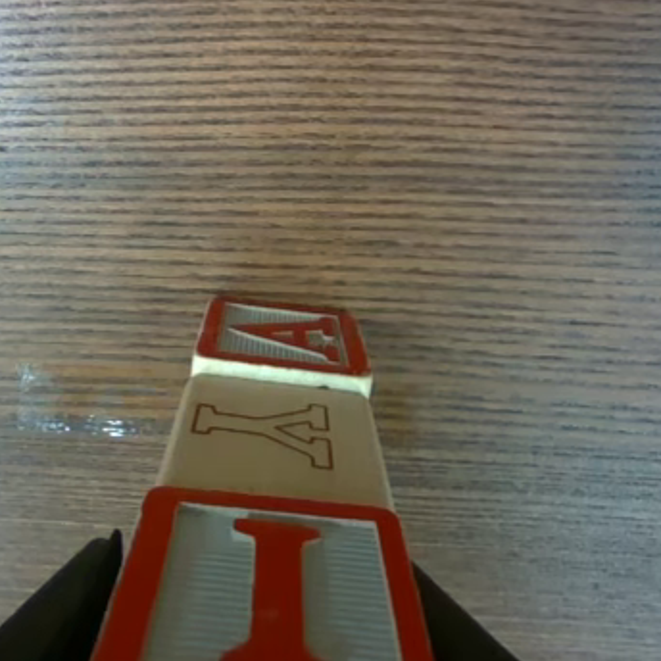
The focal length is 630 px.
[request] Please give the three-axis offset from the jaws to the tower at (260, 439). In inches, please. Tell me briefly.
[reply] 0.1 in right, 0.9 in up and 0.1 in forward in the gripper frame.
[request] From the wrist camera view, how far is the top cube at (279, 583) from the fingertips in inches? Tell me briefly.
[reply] Around 1.2 in, I'd say.
